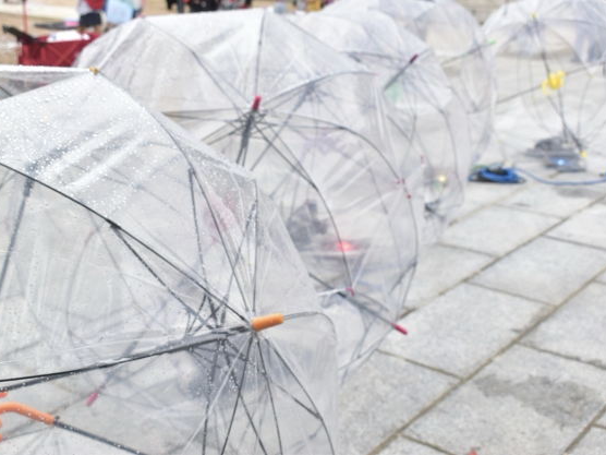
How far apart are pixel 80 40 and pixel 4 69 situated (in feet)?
17.4

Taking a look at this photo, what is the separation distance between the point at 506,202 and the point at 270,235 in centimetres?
573

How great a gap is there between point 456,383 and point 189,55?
8.30 feet

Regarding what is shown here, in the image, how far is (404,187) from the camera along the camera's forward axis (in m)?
5.58

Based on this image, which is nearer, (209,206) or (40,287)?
(40,287)

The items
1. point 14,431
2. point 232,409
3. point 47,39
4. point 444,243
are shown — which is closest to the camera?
point 14,431

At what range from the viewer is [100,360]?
8.29ft

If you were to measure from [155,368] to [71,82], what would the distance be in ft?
4.18

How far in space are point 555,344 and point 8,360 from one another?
4.18 m

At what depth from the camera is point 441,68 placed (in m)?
7.94

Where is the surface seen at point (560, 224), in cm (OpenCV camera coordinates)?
(234, -3, 813)

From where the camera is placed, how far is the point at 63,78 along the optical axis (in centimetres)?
364

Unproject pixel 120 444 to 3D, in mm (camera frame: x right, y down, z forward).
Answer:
(-532, 632, 2587)

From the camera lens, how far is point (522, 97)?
33.4ft

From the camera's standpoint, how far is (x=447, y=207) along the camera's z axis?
7591 mm

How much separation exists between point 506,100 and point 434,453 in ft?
21.7

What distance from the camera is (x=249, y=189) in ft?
11.4

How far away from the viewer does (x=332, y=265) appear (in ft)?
16.6

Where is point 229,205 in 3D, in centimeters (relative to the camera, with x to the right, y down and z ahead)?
(-27, -8, 324)

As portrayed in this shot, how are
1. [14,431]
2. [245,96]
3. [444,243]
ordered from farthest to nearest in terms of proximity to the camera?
[444,243], [245,96], [14,431]

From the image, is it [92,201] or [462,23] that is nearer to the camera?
[92,201]

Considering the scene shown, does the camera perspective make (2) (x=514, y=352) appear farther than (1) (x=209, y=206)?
Yes

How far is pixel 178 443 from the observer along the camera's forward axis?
8.90 feet
